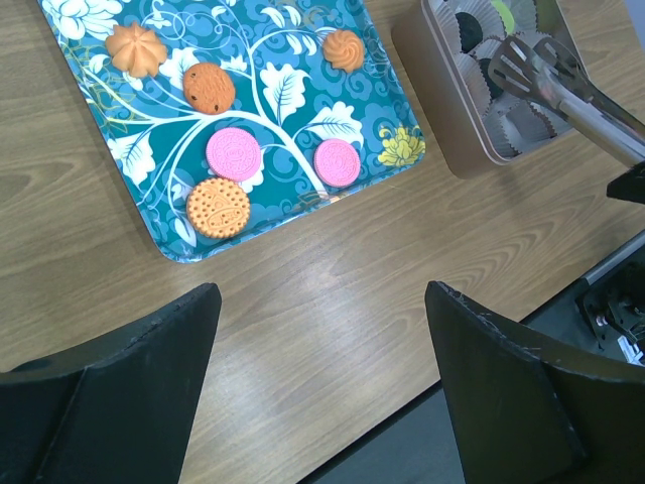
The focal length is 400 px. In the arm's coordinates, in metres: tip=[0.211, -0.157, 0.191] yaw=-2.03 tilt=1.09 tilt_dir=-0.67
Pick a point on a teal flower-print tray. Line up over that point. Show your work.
Teal flower-print tray: pixel (296, 103)
Spot straight below the gripper: (241, 302)
Error right in the picture: about 0.042 m
Error up in the picture: about 0.176 m
Picture right, in the arm's axes = (cos(yaw), sin(yaw)) = (cos(-2.03), sin(-2.03)) = (-0.443, -0.896)
Picture up, in the arm's axes = (-sin(yaw), cos(yaw)) = (0.896, -0.443)
Move = error right * picture right + error up * picture up = 0.042 * (-0.443, -0.896) + 0.176 * (0.896, -0.443) = (0.139, -0.116) m
New position = tip + move = (0.211, -0.157) + (0.139, -0.116) = (0.350, -0.273) m
Length of the move = sqrt(0.139^2 + (-0.116)^2) = 0.181 m
Lined up before moving (within 0.02 m)? 0.181 >= 0.02, so no
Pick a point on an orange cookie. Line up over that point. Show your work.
Orange cookie: pixel (218, 207)
Spot straight below the gripper: (241, 302)
Error right in the picture: about -0.022 m
Error up in the picture: about 0.073 m
Picture right, in the arm's axes = (cos(yaw), sin(yaw)) = (cos(-2.03), sin(-2.03)) = (-0.443, -0.896)
Picture up, in the arm's axes = (-sin(yaw), cos(yaw)) = (0.896, -0.443)
Move = error right * picture right + error up * picture up = -0.022 * (-0.443, -0.896) + 0.073 * (0.896, -0.443) = (0.075, -0.013) m
New position = tip + move = (0.211, -0.157) + (0.075, -0.013) = (0.286, -0.170) m
Length of the move = sqrt(0.075^2 + (-0.013)^2) = 0.076 m
Lined up before moving (within 0.02 m)? 0.076 >= 0.02, so no
